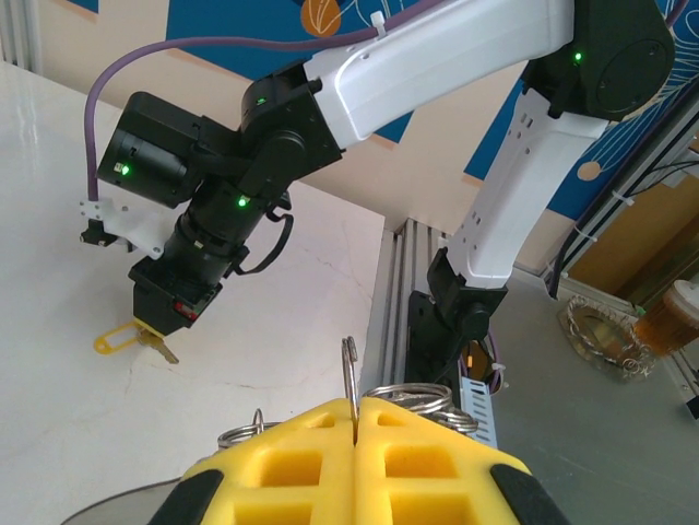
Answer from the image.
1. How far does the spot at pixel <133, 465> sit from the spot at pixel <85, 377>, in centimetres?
9.5 cm
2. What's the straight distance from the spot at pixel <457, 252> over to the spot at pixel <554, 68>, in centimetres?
21.2 cm
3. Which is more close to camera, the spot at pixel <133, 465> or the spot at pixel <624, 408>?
The spot at pixel <133, 465>
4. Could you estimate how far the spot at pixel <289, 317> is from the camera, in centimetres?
52.5 cm
